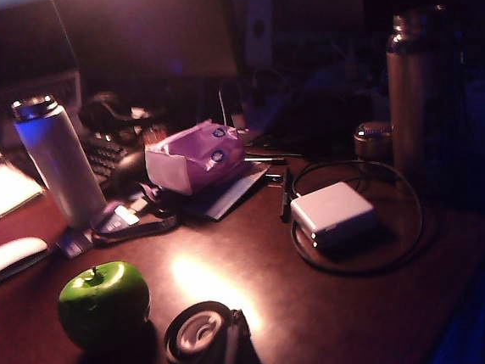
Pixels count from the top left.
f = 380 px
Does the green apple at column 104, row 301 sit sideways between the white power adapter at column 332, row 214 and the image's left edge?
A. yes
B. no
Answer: A.
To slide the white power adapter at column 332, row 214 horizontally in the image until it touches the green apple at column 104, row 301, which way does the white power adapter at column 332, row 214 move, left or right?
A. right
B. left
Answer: B.
